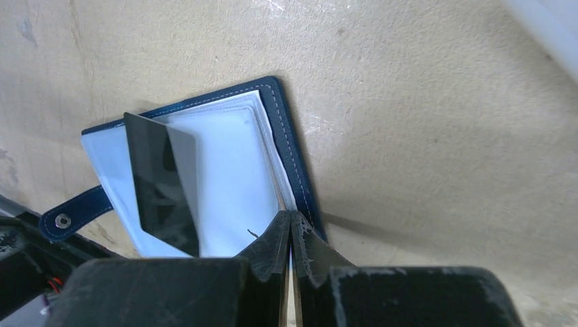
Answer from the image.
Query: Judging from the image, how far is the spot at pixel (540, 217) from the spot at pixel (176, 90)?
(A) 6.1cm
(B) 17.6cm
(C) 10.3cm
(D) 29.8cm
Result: B
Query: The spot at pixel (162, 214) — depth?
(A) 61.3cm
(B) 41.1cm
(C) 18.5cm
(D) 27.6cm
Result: C
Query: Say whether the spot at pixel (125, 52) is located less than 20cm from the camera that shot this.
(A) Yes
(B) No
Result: A
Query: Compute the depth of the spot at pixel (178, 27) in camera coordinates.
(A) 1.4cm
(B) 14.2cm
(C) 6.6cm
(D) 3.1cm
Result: B
